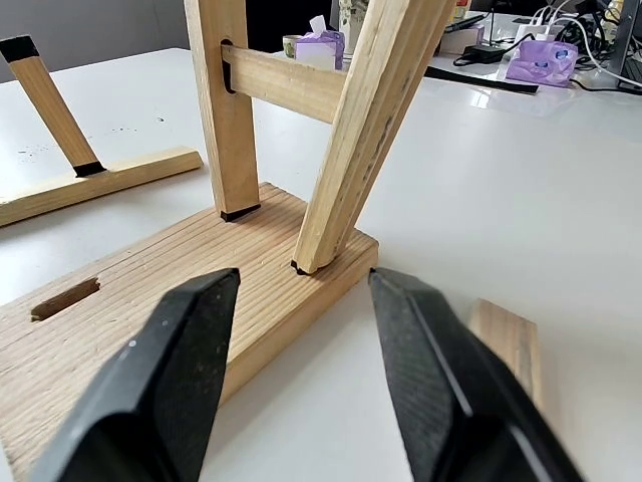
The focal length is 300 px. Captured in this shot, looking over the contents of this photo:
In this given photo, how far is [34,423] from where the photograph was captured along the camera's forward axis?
5.04 inches

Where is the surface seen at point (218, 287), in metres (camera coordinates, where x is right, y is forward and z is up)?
(-0.027, 0.084, -0.008)

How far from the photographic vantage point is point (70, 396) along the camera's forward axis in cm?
13.7

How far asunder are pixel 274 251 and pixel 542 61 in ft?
2.28

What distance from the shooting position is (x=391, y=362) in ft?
0.27

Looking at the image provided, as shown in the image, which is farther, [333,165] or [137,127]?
[137,127]

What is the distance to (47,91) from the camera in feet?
0.81

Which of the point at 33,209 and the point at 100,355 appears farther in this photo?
the point at 33,209

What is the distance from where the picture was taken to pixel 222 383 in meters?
0.09

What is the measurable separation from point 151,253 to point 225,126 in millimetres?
100

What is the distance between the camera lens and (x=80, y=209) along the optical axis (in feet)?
0.94

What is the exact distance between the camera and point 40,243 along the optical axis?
0.25 metres

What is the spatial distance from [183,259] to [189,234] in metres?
0.03

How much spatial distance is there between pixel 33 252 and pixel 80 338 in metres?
0.14

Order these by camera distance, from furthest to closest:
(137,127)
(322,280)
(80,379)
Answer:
(137,127)
(322,280)
(80,379)

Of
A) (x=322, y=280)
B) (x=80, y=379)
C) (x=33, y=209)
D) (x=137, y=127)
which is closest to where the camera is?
(x=80, y=379)

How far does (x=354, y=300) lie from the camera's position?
21.1cm

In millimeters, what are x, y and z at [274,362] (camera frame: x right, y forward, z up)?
(-24, 176, -60)

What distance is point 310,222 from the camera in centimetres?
17.7

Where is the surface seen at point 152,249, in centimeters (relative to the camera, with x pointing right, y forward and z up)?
(-11.3, 21.2, 0.6)

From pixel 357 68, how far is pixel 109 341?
17.6 cm

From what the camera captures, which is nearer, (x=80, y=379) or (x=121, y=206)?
(x=80, y=379)

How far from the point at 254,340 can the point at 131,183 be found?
252 millimetres
